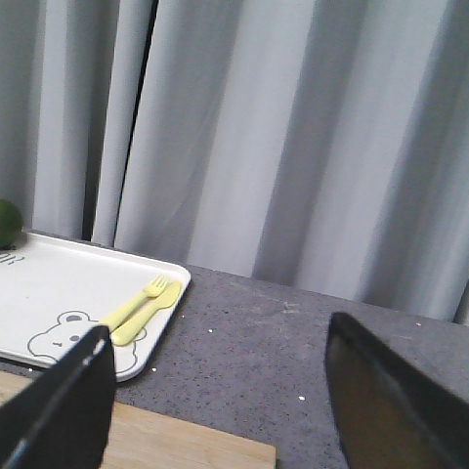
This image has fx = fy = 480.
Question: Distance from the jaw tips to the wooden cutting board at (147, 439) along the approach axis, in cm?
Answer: 20.4 cm

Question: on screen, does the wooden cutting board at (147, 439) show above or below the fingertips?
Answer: Below

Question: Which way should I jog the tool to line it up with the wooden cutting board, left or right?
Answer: Left

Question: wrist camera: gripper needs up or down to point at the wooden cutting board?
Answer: Down

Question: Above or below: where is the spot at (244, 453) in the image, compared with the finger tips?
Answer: Below

